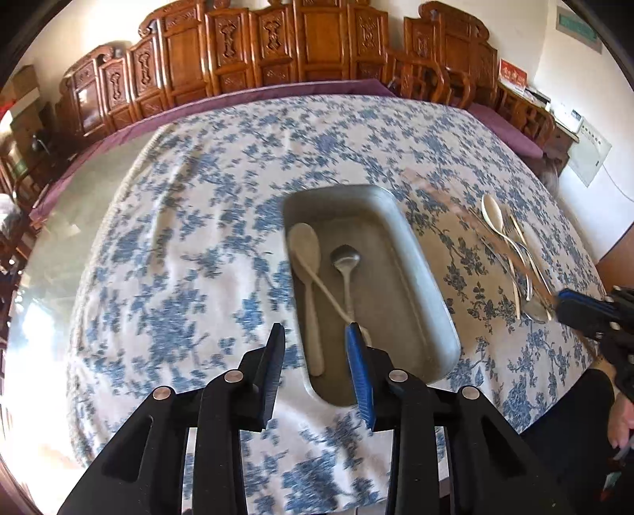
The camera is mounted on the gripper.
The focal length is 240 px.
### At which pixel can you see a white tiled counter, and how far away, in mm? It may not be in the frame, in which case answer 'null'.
null

